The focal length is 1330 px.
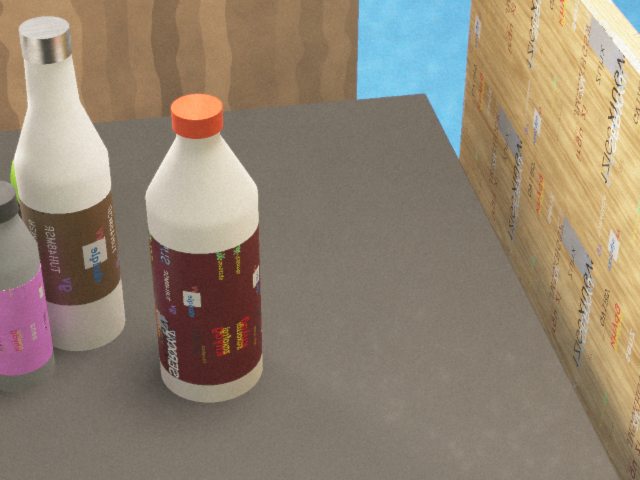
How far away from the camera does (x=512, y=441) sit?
0.842 meters

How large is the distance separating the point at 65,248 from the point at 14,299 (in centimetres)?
4.9

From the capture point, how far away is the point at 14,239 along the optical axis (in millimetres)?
819

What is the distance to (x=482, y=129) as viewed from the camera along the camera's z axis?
1178mm

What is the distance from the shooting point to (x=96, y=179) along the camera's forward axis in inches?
33.24

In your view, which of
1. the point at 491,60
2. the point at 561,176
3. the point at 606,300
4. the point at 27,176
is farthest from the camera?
the point at 491,60

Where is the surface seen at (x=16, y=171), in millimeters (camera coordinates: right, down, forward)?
(-193, -44, 843)

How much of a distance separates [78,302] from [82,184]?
0.092 m

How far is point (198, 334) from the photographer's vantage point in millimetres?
836

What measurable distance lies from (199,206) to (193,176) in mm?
18

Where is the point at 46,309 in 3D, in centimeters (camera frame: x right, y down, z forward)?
(-17.9, 4.5, 86.7)

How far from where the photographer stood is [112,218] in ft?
2.881

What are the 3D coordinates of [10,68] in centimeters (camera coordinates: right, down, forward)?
(-34.6, -19.2, 148.0)

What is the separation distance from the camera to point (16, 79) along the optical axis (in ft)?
4.887

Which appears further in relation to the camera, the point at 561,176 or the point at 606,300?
the point at 561,176

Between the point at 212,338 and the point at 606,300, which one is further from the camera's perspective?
the point at 606,300

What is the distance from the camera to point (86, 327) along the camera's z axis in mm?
901

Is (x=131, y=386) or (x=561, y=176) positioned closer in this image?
(x=131, y=386)

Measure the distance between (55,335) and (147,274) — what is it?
0.328ft

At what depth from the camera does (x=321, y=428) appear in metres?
0.851

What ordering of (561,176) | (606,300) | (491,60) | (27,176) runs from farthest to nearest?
(491,60) → (561,176) → (606,300) → (27,176)

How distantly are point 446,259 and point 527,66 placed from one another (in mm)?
169

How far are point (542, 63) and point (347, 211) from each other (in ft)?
0.623
